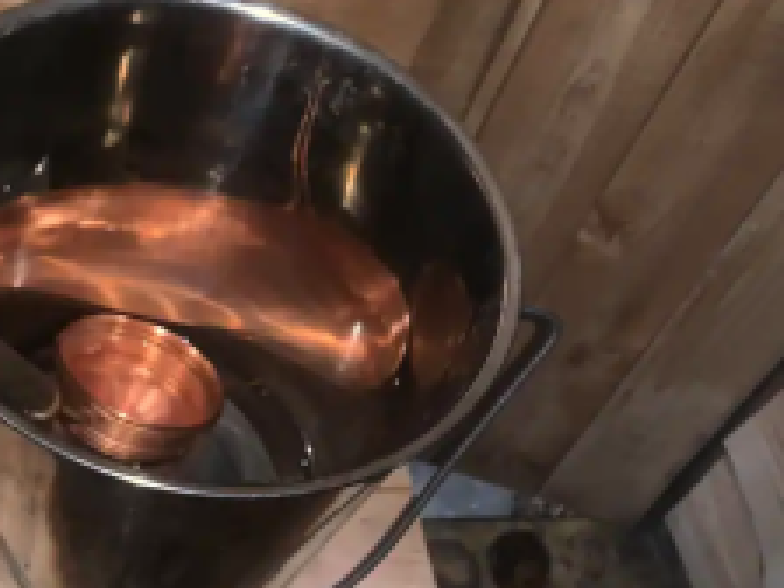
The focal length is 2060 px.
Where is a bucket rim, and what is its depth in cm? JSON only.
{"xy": [274, 19], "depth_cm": 93.1}
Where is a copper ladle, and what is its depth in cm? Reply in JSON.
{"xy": [89, 379], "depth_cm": 96.9}
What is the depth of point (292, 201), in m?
0.999
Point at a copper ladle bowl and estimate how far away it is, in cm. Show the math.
Location: (134, 386)
Edges: (57, 351), (211, 421)
Size in the image = √((211 − 57)² + (421 − 351)²) = 169 px
Actual size ≈ 8.0 cm
Depth = focal length × actual size ÷ size in the image = 2060 × 8.0 ÷ 169 = 97.5 cm
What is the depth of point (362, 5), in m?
1.022
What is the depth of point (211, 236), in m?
1.018
